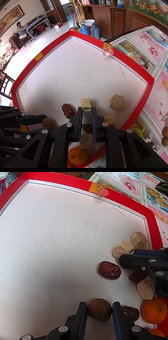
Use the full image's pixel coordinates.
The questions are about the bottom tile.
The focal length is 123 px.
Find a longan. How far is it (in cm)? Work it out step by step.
Position in the image: (99, 309)
Edge pixels: (95, 320), (103, 299)
Span in pixels = sqrt((103 - 95)**2 + (320 - 299)**2) = 22 px
Real span ~ 2.2 cm
Distance = focal length * real span / span in pixels = 123 * 2.2 / 22 = 12.3 cm
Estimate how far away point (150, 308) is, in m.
0.13
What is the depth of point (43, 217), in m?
0.15
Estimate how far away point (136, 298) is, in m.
0.16
